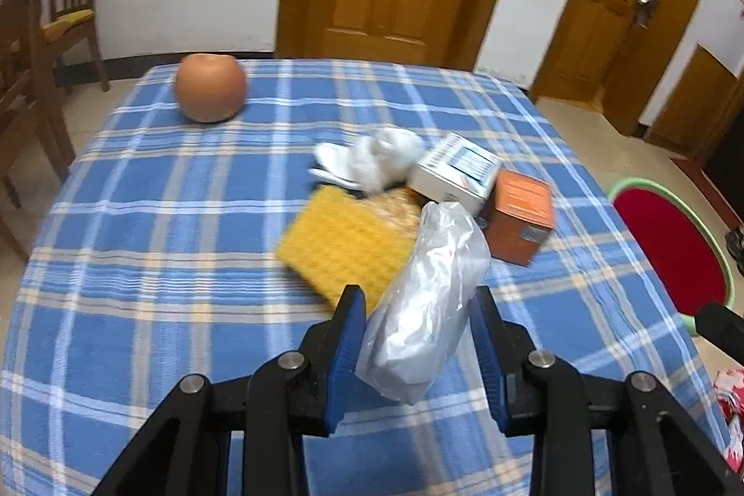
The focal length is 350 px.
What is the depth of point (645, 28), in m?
1.774
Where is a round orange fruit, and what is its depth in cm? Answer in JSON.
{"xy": [210, 88], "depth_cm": 25.0}
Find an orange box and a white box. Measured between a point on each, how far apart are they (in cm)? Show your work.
Orange box: at (521, 217), depth ~ 22.0 cm
White box: at (454, 172), depth ~ 23.3 cm
Difference in the image plane ~ 5.3 cm
Depth difference = 23.3 - 22.0 = 1.3 cm
Distance = sqrt(difference in the image plane**2 + depth difference**2) = sqrt(5.3**2 + 1.3**2) = 5.5 cm
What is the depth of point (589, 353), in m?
0.204
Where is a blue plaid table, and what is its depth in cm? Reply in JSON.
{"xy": [145, 284], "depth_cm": 15.9}
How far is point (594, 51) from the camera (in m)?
2.001
